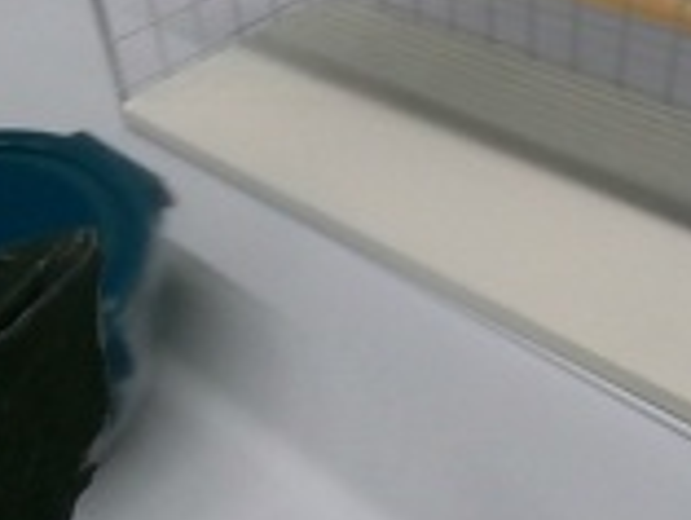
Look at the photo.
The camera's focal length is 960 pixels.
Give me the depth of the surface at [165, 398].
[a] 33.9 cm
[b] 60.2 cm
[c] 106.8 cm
a
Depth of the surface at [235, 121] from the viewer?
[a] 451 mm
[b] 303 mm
a
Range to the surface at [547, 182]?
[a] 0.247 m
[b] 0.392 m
b
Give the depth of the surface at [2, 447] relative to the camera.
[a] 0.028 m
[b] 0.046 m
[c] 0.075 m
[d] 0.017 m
c
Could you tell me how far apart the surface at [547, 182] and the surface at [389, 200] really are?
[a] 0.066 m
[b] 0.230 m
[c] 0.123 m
a
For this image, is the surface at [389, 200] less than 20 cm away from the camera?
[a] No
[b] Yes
a
